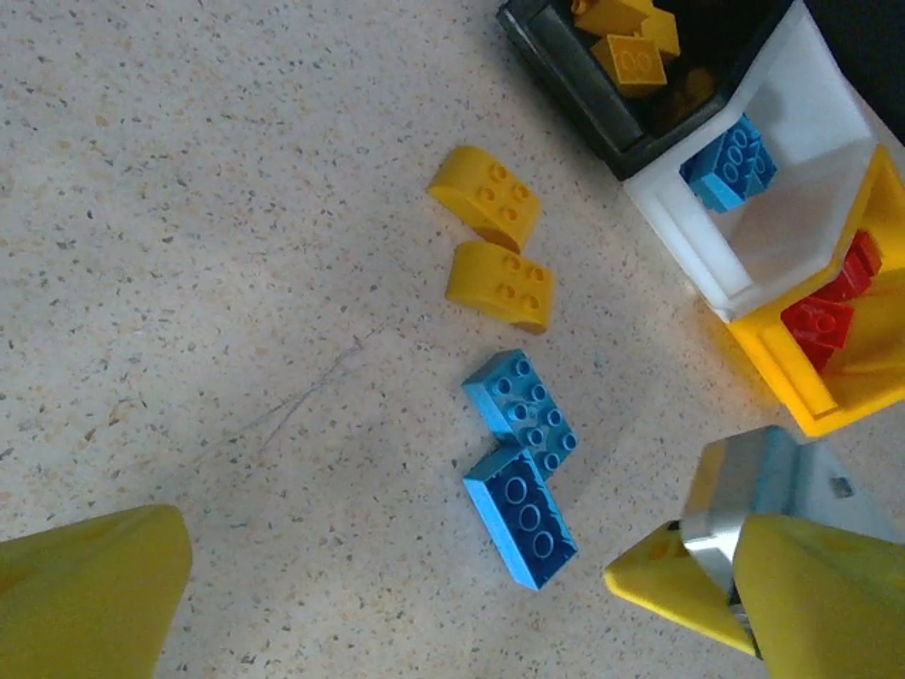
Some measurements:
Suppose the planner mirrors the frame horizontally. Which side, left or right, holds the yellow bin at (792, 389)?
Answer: left
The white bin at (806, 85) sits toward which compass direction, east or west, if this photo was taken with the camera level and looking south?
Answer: west
